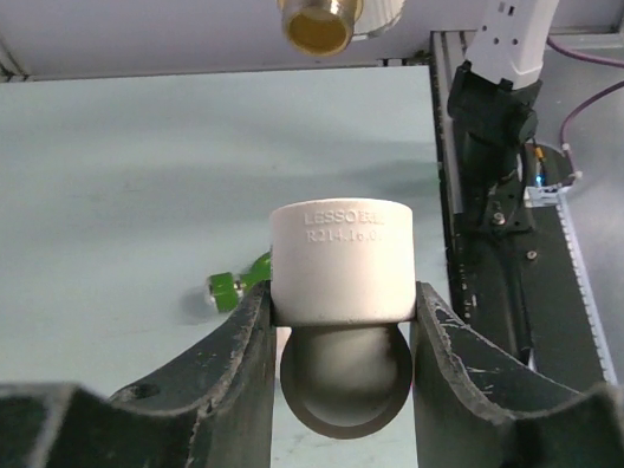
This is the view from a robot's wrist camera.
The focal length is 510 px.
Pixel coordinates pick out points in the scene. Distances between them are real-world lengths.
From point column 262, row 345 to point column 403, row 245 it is 0.044 m.
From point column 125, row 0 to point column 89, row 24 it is 0.084 m.
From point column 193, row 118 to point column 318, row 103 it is 0.182 m.
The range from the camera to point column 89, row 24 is 0.857 m.
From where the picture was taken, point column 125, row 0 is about 0.818 m away.
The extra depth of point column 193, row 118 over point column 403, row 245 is 0.627 m.
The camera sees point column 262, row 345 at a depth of 0.100 m.
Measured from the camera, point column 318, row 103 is 0.736 m away.
